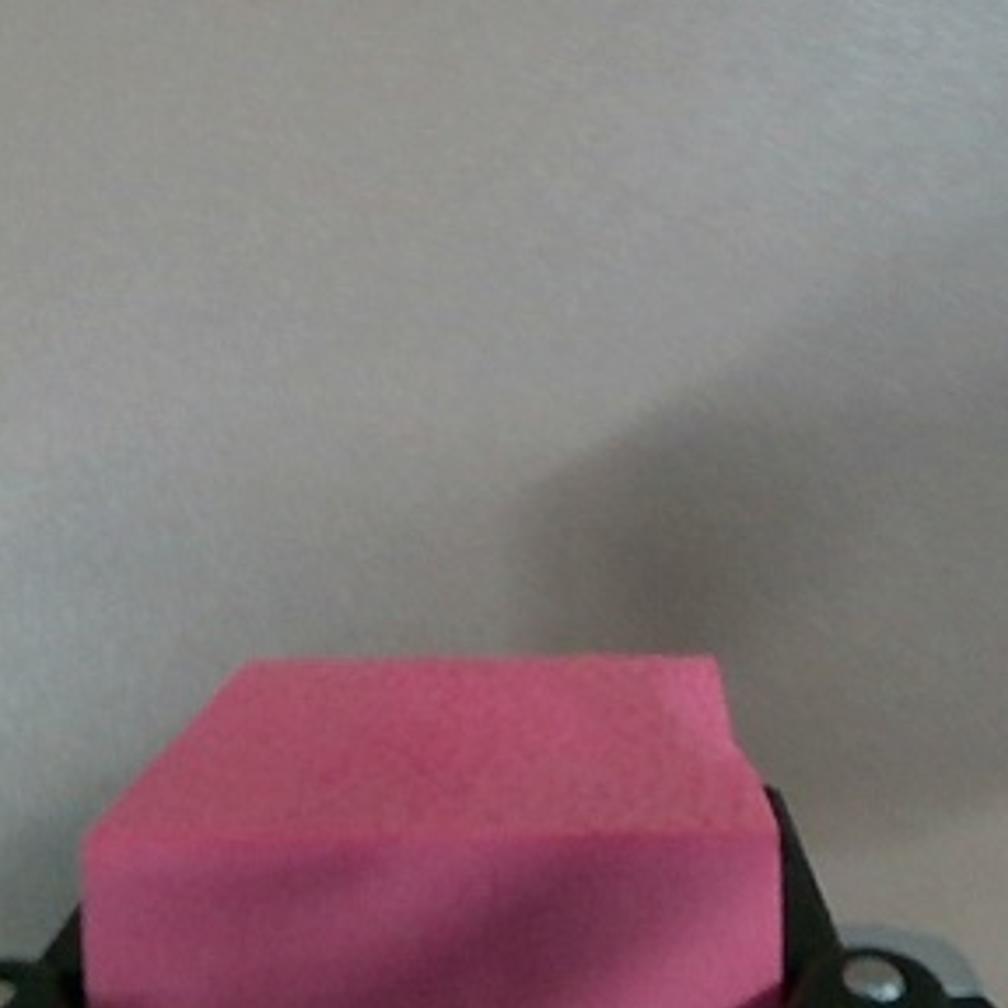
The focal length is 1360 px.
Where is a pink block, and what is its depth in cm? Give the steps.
Position in the image: (435, 918)
Edge pixels: (85, 918), (778, 918)
Span in pixels = 778 − 85 = 693 px
Real span ≈ 6.4 cm
Distance from the camera = focal length × real span / span in pixels = 1360 × 6.4 / 693 = 12.6 cm
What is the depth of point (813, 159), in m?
0.22
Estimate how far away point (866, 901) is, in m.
0.23
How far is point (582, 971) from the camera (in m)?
0.12
